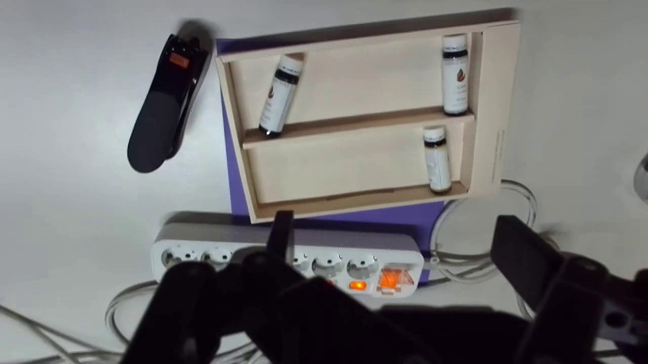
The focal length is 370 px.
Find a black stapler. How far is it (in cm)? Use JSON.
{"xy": [154, 143], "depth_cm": 33.2}
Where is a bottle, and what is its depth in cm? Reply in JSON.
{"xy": [291, 61], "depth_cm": 35.1}
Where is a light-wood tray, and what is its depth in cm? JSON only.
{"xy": [342, 162], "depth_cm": 42.6}
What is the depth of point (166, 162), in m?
0.405
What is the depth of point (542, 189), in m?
0.472
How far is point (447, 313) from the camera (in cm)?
9.6
